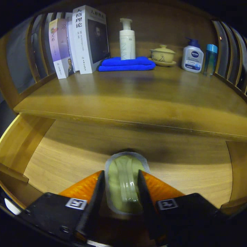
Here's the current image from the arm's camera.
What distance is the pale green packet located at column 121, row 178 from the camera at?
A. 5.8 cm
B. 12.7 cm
B
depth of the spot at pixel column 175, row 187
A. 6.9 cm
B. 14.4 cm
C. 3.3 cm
B
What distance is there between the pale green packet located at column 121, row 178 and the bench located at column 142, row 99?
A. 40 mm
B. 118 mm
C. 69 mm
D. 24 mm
B
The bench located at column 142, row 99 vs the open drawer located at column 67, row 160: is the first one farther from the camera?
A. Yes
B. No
B
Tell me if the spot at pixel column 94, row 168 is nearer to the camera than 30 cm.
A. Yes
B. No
A
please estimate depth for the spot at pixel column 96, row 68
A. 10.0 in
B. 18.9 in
A
